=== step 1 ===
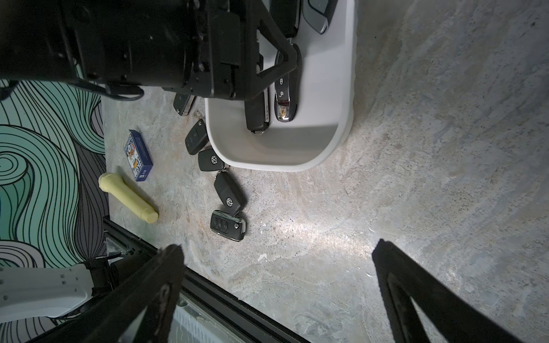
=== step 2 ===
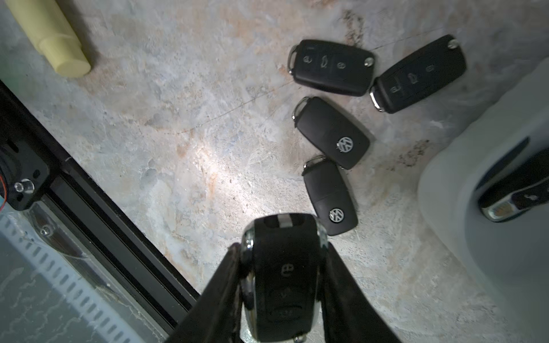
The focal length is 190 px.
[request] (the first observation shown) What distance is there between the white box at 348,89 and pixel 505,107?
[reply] About 119 millimeters.
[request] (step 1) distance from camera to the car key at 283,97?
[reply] 226 millimeters, roughly.
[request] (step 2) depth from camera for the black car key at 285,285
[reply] About 76 millimeters from the camera.
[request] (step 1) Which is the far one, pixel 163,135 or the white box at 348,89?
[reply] Pixel 163,135, it's more distant.
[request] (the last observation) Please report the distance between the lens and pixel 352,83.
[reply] It's roughly 162 millimeters from the lens.
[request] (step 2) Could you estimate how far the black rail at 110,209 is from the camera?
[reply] Roughly 202 millimeters from the viewpoint.
